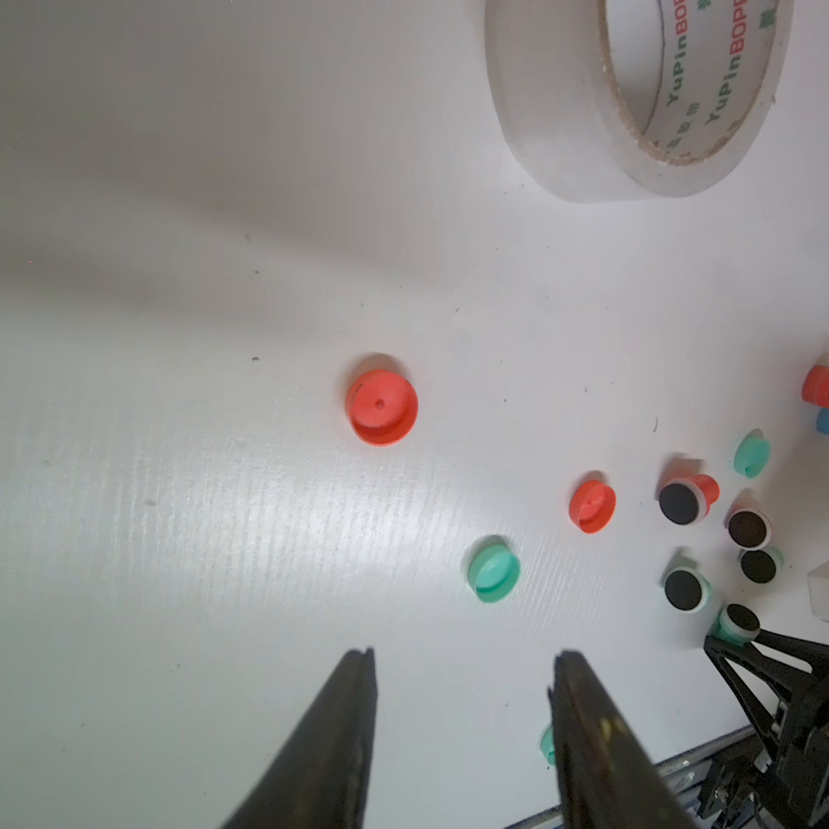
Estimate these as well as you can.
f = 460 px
1. Starting a slow downward pan at the top of the picture, which would a viewer see before the other: the tape roll at (x=658, y=56) or the small red plastic cap at (x=381, y=395)?
the tape roll
2. With x increasing rightward, is the step dx from the tape roll at (x=658, y=56) to the image centre positive?
no
3. Were the wrist camera rolled upside down about its lens axis, would the small red plastic cap at (x=381, y=395) show up to the left or right of the tape roll at (x=658, y=56)?
right
